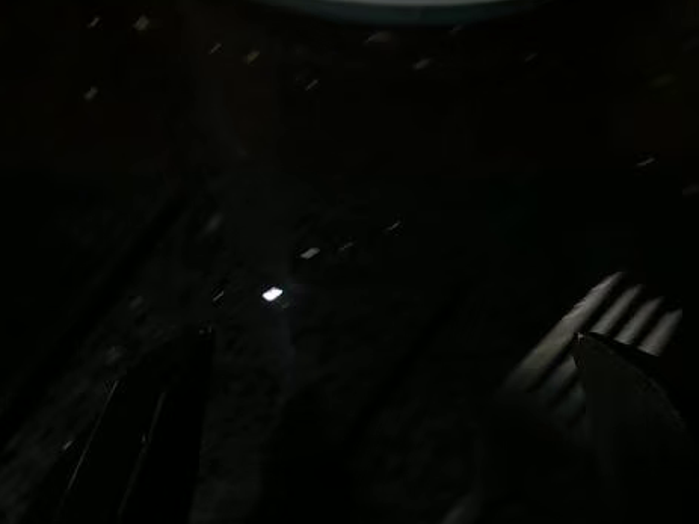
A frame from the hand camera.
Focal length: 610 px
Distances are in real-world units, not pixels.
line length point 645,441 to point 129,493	6.9 centimeters
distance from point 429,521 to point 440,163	10.7 centimeters
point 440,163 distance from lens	18.8 centimeters
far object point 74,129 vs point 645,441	point 74,129
